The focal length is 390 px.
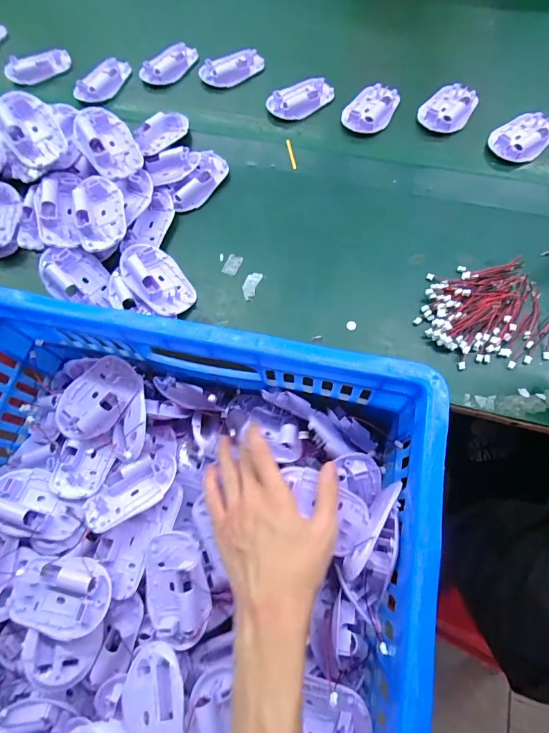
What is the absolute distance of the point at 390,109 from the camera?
20.15 inches

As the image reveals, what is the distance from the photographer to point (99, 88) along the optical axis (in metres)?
0.542

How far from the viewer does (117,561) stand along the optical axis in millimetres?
374

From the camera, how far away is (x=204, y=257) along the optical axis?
1.524 feet

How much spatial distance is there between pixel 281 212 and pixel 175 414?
27.2 cm

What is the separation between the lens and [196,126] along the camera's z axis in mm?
522

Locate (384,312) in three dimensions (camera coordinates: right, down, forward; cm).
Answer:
(12.1, -6.0, 42.8)

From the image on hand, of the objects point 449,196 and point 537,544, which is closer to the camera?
point 537,544

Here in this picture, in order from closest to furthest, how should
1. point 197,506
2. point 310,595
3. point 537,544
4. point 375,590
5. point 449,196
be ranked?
point 310,595 < point 375,590 < point 197,506 < point 537,544 < point 449,196

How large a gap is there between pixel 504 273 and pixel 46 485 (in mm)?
538

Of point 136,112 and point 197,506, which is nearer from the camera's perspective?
point 197,506

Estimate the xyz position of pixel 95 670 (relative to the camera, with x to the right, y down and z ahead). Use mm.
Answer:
(-164, 278, 356)

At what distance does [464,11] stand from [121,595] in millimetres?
895

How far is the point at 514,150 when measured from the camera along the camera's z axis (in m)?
0.479

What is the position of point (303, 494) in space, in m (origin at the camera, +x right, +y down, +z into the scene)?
(0.027, 0.118, 0.357)

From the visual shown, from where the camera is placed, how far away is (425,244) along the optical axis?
0.444 m

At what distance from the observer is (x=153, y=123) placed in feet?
1.629

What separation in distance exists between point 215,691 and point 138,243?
1.485 feet

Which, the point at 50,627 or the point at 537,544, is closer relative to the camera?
the point at 50,627

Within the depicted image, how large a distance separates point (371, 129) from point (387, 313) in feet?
0.882

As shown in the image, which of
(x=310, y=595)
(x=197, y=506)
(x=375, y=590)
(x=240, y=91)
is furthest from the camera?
(x=240, y=91)

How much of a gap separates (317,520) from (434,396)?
0.469ft

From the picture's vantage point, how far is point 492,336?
0.403m
